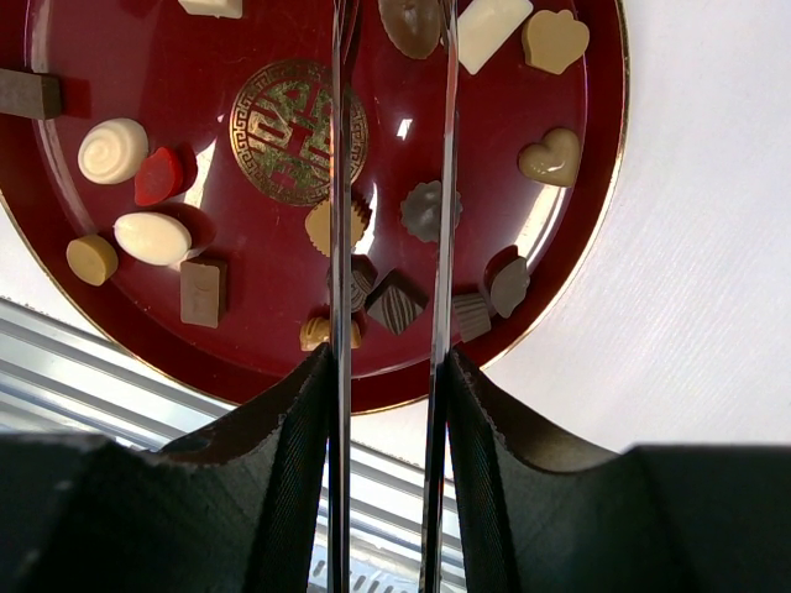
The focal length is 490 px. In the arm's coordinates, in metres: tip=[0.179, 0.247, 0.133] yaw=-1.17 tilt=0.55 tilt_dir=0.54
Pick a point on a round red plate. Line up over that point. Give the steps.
Round red plate: at (161, 67)
Spot straight below the gripper: (411, 258)
Error right in the image ≈ -0.123 m
Error up in the image ≈ 0.094 m
Image right, in the arm's axes = (cos(yaw), sin(yaw)) = (cos(-1.17), sin(-1.17)) = (0.390, -0.921)
Image up, in the arm's axes = (-sin(yaw), cos(yaw)) = (0.921, 0.390)
Move = error right × image right + error up × image up = -0.123 × (0.390, -0.921) + 0.094 × (0.921, 0.390) = (0.039, 0.150) m
Target = tip + move = (0.179, 0.247) + (0.039, 0.150) = (0.218, 0.397) m
Length of the move = √(0.039² + 0.150²) = 0.155 m
Lined up before the move (within 0.02 m)? 0.155 ≥ 0.02, so no
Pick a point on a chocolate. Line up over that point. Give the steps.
Chocolate: at (204, 277)
Spot straight below the gripper: (411, 258)
Error right in the image ≈ -0.108 m
Error up in the image ≈ -0.009 m
Image right, in the arm's axes = (cos(yaw), sin(yaw)) = (cos(-1.17), sin(-1.17)) = (0.390, -0.921)
Image up, in the arm's axes = (-sin(yaw), cos(yaw)) = (0.921, 0.390)
Move = error right × image right + error up × image up = -0.108 × (0.390, -0.921) + (-0.009) × (0.921, 0.390) = (-0.050, 0.096) m
Target = tip + move = (0.179, 0.247) + (-0.050, 0.096) = (0.129, 0.343) m
Length of the move = √((-0.050)² + 0.096²) = 0.108 m
Lined up before the move (within 0.02 m)? 0.108 ≥ 0.02, so no
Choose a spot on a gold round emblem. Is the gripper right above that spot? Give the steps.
Gold round emblem: at (281, 111)
Spot straight below the gripper: (411, 258)
Error right in the image ≈ -0.064 m
Error up in the image ≈ 0.074 m
Image right, in the arm's axes = (cos(yaw), sin(yaw)) = (cos(-1.17), sin(-1.17)) = (0.390, -0.921)
Image up, in the arm's axes = (-sin(yaw), cos(yaw)) = (0.921, 0.390)
Move = error right × image right + error up × image up = -0.064 × (0.390, -0.921) + 0.074 × (0.921, 0.390) = (0.043, 0.088) m
Target = tip + move = (0.179, 0.247) + (0.043, 0.088) = (0.222, 0.335) m
Length of the move = √(0.043² + 0.088²) = 0.098 m
Lined up (within 0.02 m)? 0.098 ≥ 0.02, so no
